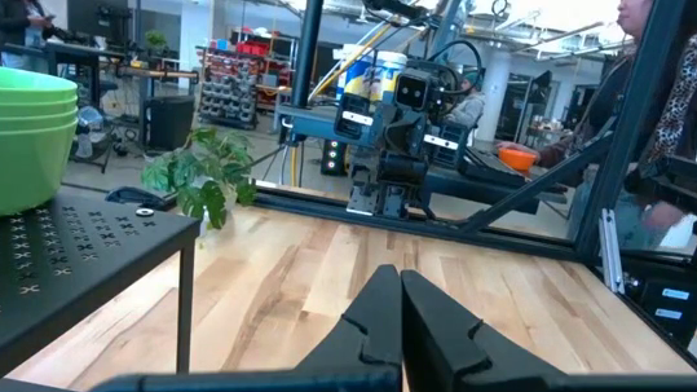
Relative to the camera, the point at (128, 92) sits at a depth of 4.47 m.
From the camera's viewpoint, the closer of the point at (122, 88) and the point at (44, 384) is the point at (44, 384).
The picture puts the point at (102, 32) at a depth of 4.42 m.
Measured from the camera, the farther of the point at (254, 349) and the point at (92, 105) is the point at (92, 105).
